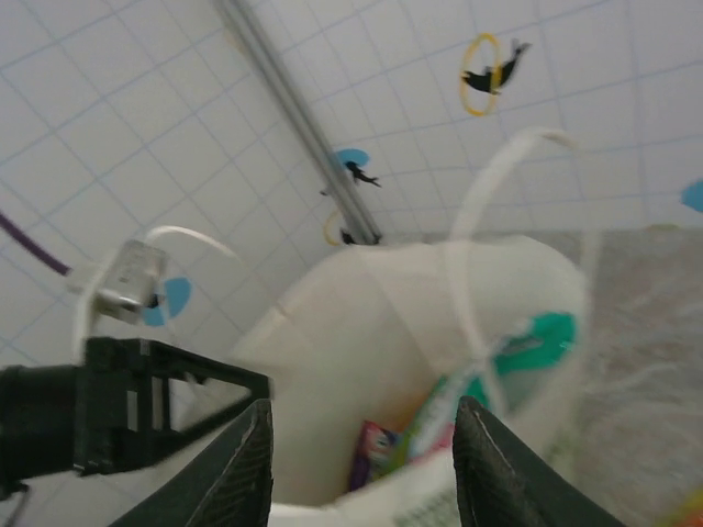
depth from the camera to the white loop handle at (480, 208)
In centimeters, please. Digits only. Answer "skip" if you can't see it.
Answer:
69.3
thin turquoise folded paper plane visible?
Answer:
nope
